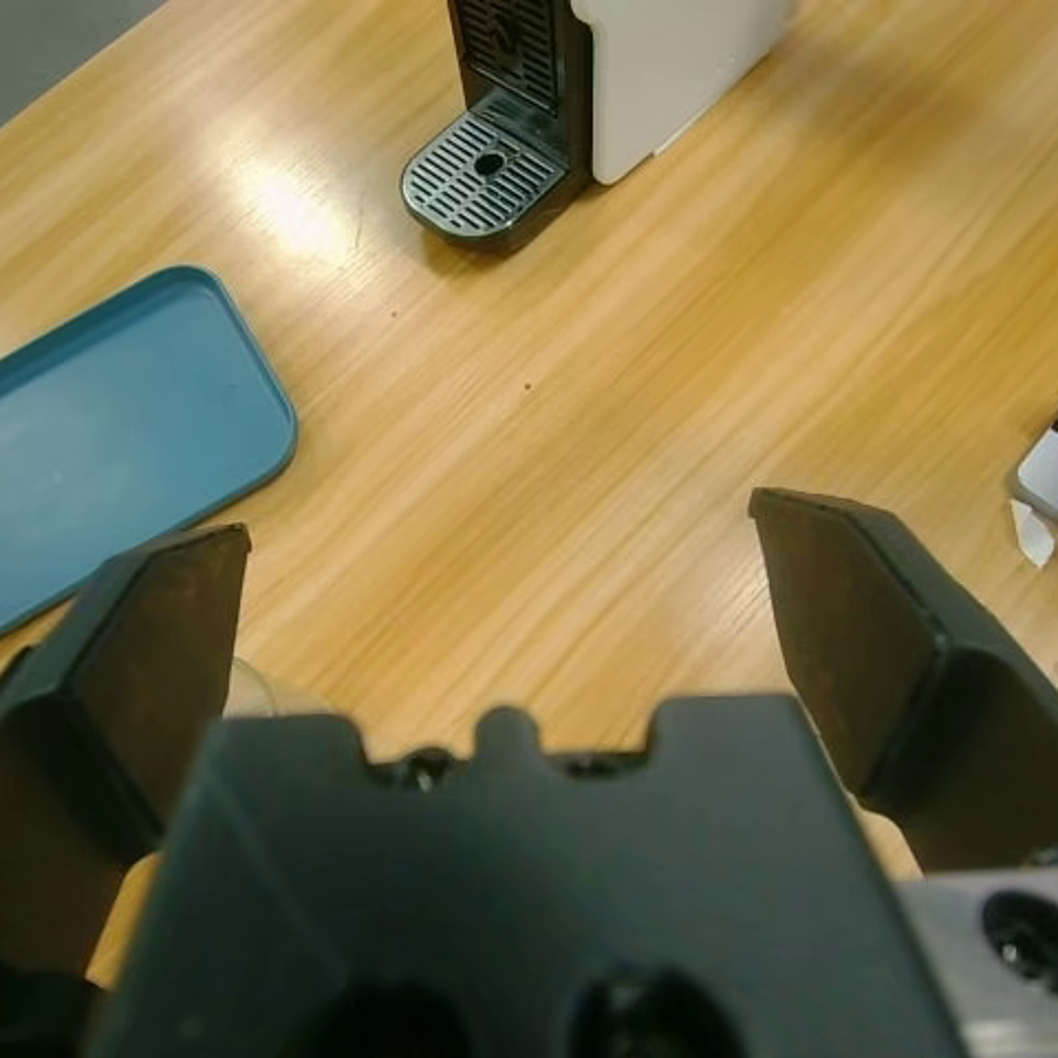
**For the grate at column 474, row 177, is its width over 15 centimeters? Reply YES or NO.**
NO

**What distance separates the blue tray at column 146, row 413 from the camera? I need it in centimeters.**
39.3 centimeters

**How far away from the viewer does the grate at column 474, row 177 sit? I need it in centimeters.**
38.3 centimeters

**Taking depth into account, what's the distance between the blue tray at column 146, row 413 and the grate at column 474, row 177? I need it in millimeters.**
240 millimeters

